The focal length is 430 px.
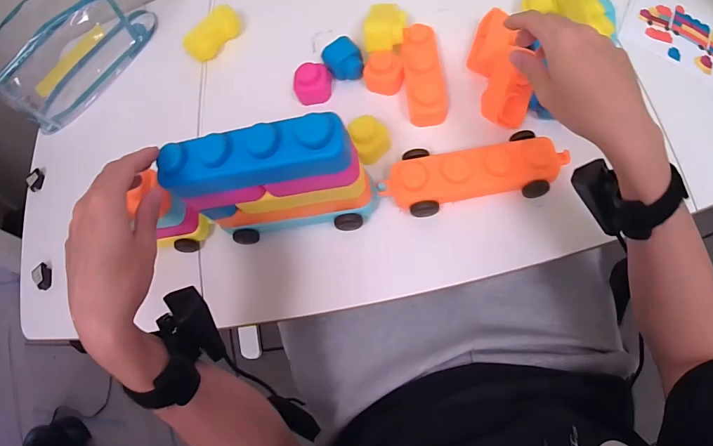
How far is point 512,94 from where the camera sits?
42.6cm

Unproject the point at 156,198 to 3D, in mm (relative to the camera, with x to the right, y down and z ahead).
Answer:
(-163, -15, 323)

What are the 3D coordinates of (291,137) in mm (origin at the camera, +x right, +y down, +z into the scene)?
(-52, -66, 334)

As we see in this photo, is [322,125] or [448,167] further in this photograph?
[448,167]

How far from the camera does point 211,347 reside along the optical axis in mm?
342

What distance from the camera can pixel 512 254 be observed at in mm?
453

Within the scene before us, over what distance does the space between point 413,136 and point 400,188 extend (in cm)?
8.8

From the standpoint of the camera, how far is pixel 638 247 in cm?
29.7

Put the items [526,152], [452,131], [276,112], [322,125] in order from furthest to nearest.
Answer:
[276,112] > [452,131] > [526,152] > [322,125]

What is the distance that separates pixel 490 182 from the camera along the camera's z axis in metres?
0.43

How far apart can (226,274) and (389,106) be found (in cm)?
28.5

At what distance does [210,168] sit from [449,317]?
0.32m

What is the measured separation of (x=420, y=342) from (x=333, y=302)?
0.362ft

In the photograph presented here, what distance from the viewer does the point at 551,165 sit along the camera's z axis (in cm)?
42.7

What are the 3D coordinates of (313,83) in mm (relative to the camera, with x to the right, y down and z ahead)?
(-56, -169, 508)

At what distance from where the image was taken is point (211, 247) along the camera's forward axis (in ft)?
1.67

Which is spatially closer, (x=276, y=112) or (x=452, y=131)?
(x=452, y=131)

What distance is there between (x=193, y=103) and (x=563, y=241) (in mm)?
524

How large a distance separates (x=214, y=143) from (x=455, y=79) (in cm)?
30.9

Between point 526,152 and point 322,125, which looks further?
point 526,152

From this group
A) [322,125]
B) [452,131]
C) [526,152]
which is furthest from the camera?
[452,131]

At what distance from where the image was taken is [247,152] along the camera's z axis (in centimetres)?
34.2

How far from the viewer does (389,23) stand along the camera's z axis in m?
0.48
